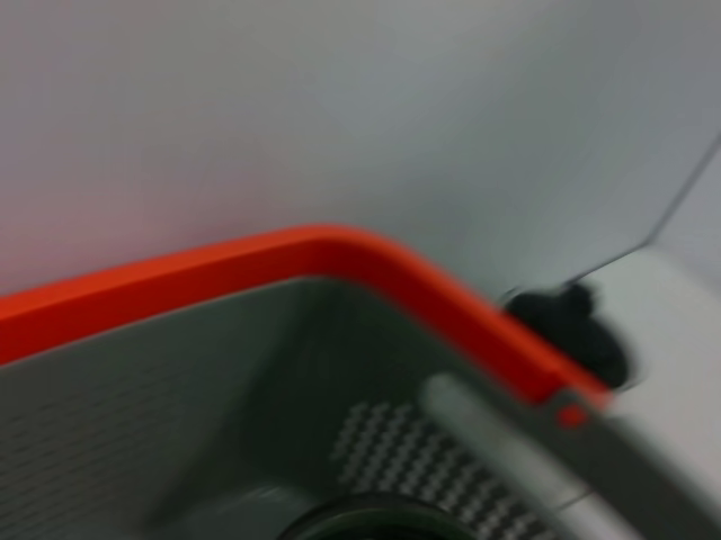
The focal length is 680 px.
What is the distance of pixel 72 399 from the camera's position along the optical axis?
260 mm

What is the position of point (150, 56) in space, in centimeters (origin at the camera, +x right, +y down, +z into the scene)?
(-6.2, -6.6, 21.0)

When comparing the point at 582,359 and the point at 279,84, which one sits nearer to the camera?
the point at 279,84

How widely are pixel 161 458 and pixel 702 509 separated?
229mm

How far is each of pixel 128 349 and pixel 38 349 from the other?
0.114ft

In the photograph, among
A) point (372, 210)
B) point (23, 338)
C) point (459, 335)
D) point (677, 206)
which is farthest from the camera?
point (677, 206)

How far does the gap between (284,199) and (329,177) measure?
0.98 inches

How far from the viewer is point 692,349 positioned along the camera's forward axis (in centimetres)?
63.3

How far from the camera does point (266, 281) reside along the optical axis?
0.293 m

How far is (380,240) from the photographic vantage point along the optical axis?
303 millimetres

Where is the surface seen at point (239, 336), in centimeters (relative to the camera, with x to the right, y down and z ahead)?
(-5.0, 2.8, 30.3)

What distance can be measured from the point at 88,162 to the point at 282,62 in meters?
0.076

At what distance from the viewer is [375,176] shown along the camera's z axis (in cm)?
33.4

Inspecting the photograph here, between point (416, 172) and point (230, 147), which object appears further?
point (416, 172)

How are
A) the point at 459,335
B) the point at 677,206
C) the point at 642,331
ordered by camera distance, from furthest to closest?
the point at 677,206, the point at 642,331, the point at 459,335

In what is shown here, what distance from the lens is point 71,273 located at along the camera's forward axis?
0.816 ft

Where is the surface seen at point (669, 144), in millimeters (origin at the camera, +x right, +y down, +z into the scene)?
(269, -111, 589)

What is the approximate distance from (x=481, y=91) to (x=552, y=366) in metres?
0.148

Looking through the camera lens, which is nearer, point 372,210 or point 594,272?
point 372,210

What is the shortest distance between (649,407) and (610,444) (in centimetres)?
33.5

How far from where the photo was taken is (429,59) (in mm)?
299

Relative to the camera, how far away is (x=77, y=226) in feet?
0.777

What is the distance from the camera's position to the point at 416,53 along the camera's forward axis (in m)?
0.290
